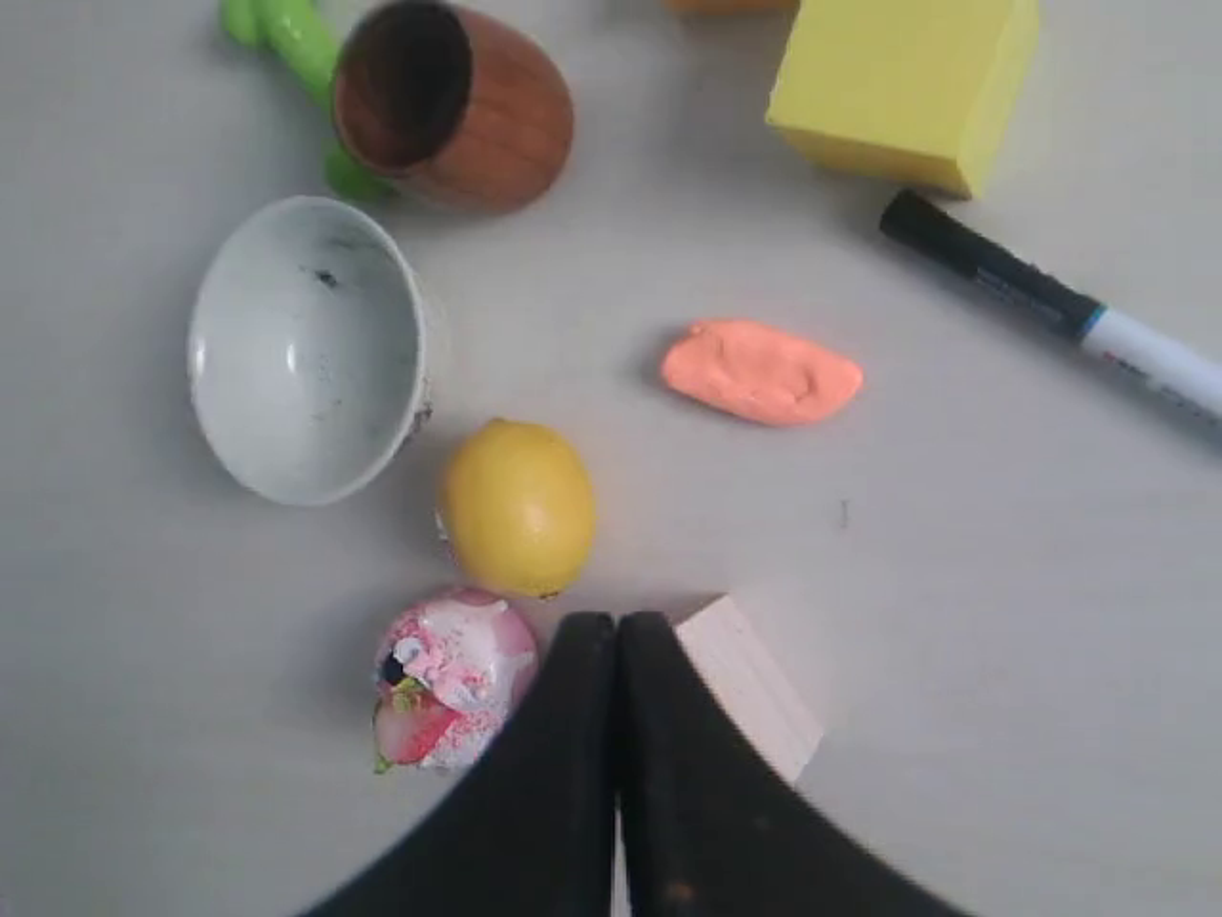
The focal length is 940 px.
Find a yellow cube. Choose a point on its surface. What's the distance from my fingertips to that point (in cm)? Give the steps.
Where the fingertips would meet: pixel (620, 686), depth ≈ 12.0 cm
Yellow cube: pixel (898, 90), depth ≈ 27.7 cm
Ahead = object depth − fingertip depth = 27.7 − 12.0 = 15.7 cm
Right of the fingertips ≈ 8.3 cm
Down from the fingertips ≈ -13.0 cm
Total distance = √(ahead² + right² + down²) = √(15.7² + 8.3² + (-13.0)²) = 22.0 cm
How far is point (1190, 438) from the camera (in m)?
0.293
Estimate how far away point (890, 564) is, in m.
0.333
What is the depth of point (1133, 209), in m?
0.301
